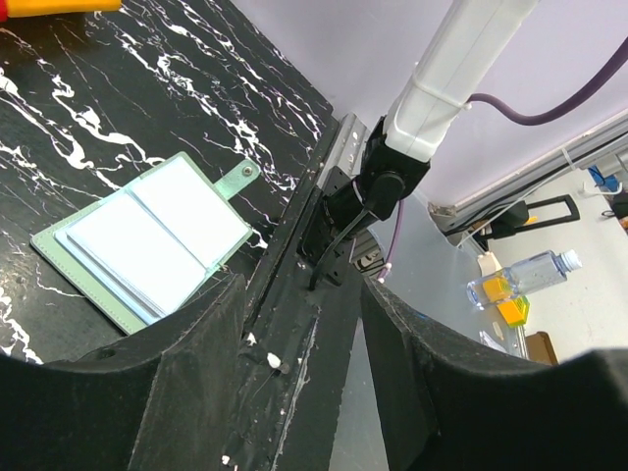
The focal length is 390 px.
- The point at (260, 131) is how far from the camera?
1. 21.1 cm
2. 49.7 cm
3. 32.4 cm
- 2
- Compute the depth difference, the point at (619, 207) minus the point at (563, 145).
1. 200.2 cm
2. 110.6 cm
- 1
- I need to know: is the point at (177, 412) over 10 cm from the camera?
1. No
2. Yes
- 1
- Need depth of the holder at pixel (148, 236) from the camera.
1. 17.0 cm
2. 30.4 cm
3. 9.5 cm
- 2
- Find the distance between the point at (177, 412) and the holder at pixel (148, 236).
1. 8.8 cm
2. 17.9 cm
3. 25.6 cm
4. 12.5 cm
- 3
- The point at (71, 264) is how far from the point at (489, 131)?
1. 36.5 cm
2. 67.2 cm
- 2
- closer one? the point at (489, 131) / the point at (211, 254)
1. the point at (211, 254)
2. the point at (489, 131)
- 1
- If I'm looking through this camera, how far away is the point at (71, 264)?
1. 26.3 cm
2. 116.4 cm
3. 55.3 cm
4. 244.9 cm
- 1
